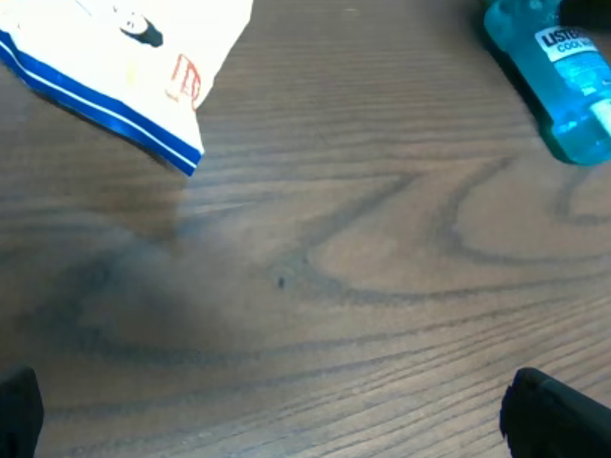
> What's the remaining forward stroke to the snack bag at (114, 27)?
13.1 centimeters
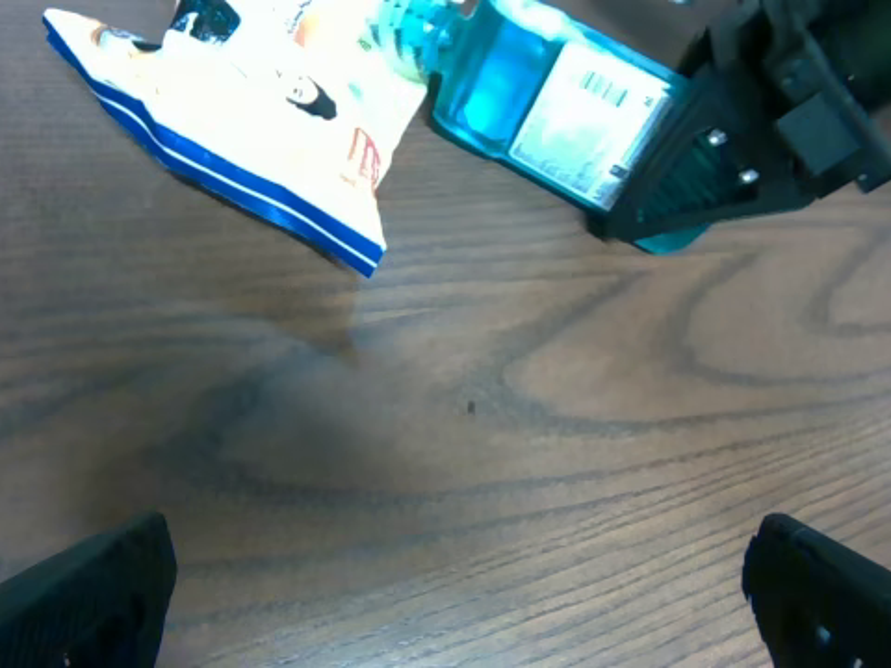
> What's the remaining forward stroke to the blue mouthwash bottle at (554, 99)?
20.2 centimeters
